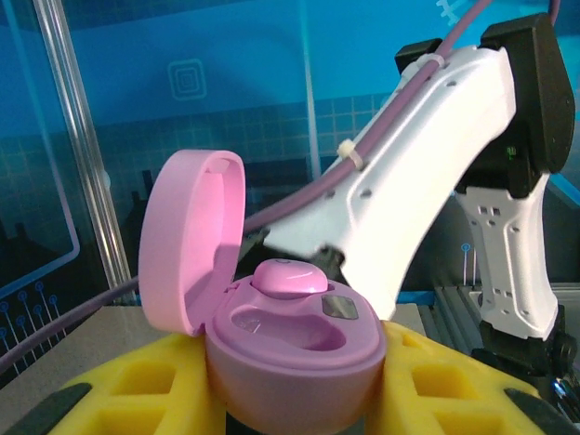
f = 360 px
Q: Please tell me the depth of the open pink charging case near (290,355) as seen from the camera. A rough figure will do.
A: approximately 63 mm
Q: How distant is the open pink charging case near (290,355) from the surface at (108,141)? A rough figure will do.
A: approximately 850 mm
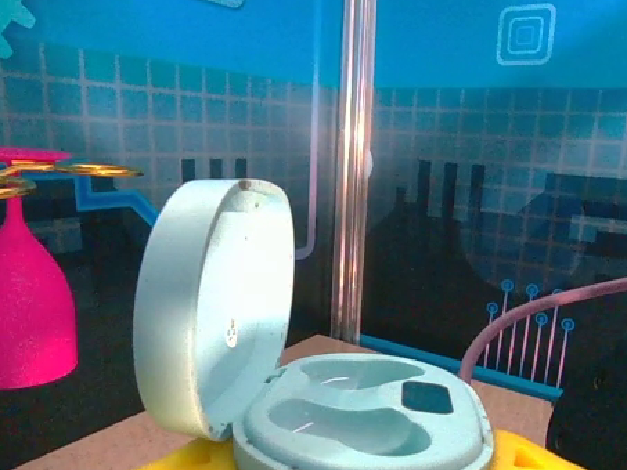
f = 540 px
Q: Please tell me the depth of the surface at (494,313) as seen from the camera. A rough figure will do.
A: approximately 783 mm
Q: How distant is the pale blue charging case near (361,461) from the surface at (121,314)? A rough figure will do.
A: approximately 594 mm
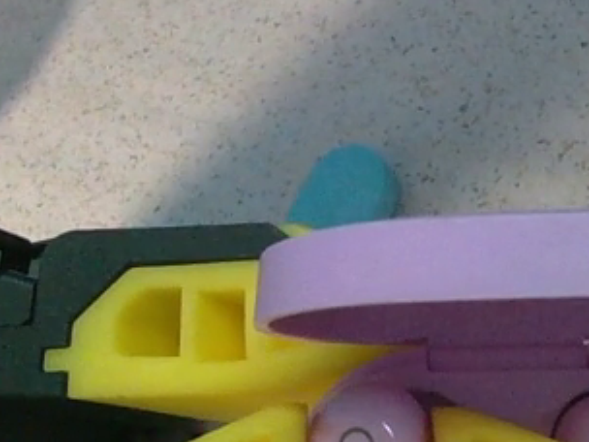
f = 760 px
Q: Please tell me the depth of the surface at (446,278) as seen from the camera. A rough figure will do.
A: approximately 65 mm
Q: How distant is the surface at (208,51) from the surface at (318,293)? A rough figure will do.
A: approximately 401 mm
